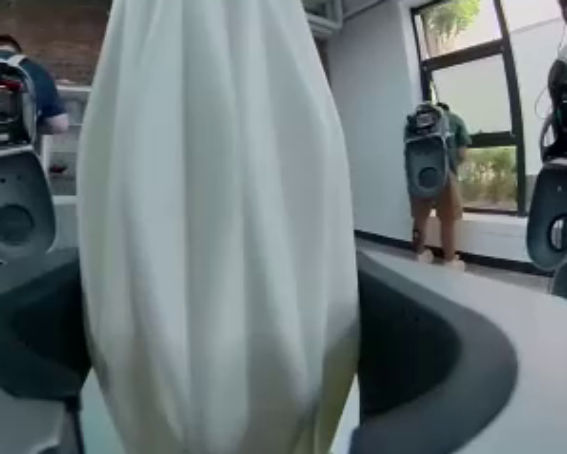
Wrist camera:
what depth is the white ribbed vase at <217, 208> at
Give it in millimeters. 79
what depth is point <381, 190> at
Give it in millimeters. 3226
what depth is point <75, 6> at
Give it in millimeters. 1591
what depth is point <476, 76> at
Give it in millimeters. 2337
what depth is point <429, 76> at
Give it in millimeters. 2695
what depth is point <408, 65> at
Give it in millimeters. 2592
